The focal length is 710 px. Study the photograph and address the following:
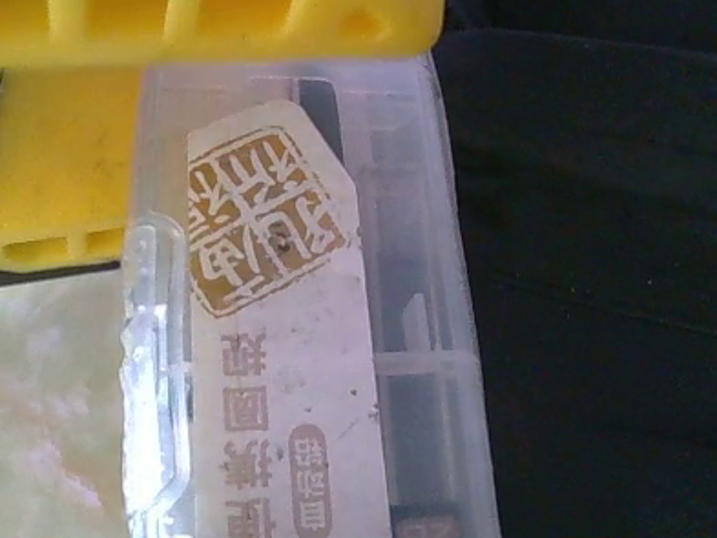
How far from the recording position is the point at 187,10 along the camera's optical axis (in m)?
0.07

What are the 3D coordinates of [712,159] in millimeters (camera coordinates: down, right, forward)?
(-27, 87, 182)

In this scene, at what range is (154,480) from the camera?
0.08m

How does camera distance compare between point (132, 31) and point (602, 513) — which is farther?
point (602, 513)

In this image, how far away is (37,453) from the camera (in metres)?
0.25

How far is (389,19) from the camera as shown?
0.256 ft

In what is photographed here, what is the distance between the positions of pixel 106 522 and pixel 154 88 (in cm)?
19.4

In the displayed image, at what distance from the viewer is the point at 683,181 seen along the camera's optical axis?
0.19m

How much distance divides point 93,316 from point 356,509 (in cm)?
22.1

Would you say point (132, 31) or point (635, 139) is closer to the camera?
point (132, 31)

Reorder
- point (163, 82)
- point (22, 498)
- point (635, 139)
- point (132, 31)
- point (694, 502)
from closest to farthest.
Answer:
point (132, 31) < point (163, 82) < point (694, 502) < point (635, 139) < point (22, 498)

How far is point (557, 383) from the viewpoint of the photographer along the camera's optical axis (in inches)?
7.22

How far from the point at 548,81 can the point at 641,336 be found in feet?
0.23

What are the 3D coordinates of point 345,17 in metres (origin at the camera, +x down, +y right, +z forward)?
(-0.026, -0.001, 0.076)

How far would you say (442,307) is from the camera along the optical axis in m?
0.09

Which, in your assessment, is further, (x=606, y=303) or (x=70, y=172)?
(x=606, y=303)

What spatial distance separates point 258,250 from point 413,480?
33mm

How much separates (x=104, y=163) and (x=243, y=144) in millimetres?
36

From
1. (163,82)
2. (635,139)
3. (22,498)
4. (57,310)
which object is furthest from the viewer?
(57,310)

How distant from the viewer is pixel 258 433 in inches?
3.08

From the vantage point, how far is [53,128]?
112mm

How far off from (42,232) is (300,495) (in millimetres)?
60

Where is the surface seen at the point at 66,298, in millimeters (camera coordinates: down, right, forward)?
(12, -117, 278)
